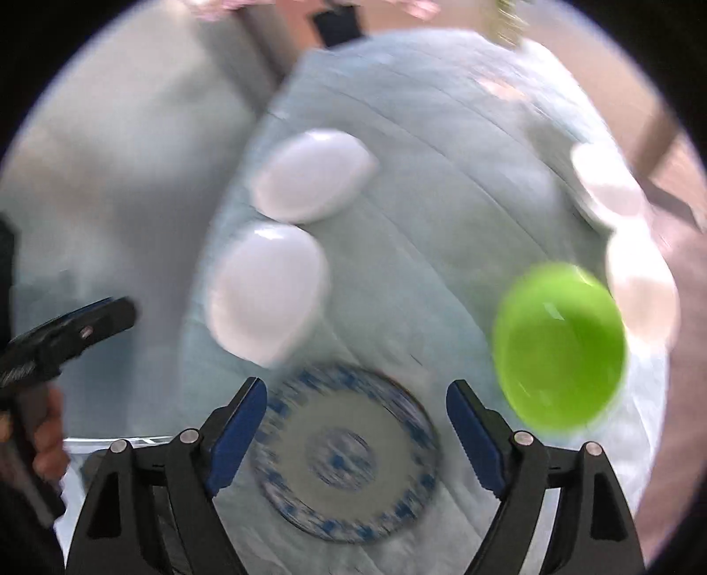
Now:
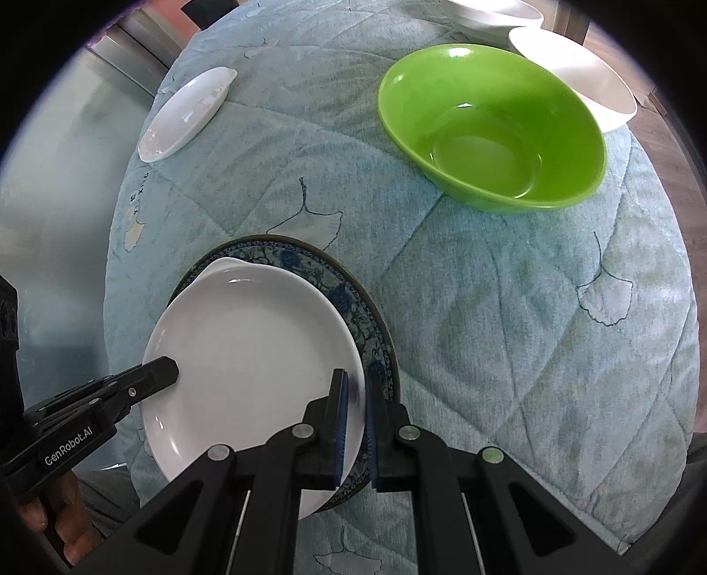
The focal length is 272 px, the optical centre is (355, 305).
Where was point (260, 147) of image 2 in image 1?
[385, 273]
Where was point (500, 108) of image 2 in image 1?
[575, 322]
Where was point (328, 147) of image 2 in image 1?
[443, 306]
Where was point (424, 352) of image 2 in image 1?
[456, 475]
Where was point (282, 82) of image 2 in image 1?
[413, 196]
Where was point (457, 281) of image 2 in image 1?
hidden
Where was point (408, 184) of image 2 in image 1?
[489, 365]
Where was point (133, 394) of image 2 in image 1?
moved
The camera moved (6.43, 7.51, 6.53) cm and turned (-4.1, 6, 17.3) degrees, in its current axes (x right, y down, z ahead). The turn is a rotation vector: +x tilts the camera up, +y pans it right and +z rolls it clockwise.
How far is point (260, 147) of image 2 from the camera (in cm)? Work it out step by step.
Same point in image 1: (385, 273)
Lens distortion: too large to triangulate
Estimated depth ≈ 18.0 cm
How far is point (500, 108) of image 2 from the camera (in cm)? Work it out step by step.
Same point in image 1: (575, 322)
Lens distortion: too large to triangulate
Estimated depth ≈ 12.1 cm
